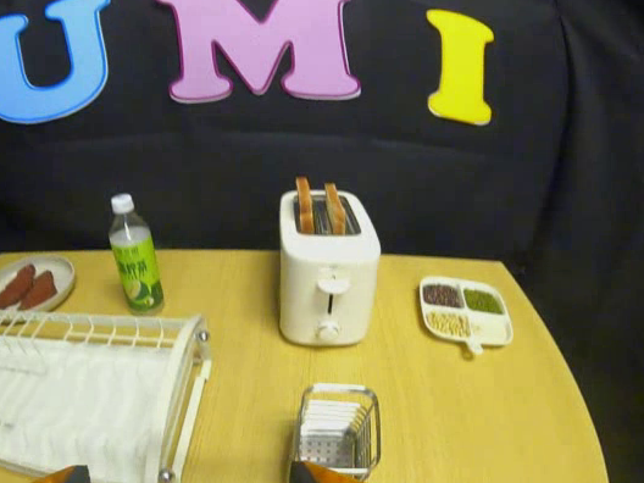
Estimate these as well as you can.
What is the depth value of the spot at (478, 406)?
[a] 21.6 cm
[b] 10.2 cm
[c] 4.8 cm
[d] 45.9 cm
d

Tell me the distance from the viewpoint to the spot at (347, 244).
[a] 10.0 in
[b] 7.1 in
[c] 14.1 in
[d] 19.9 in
d

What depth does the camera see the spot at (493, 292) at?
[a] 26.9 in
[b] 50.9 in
a

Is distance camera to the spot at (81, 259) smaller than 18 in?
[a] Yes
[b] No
b

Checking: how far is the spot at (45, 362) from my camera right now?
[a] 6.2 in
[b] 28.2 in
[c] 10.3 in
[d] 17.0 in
d

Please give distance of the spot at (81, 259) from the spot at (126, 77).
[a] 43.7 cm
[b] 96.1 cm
a

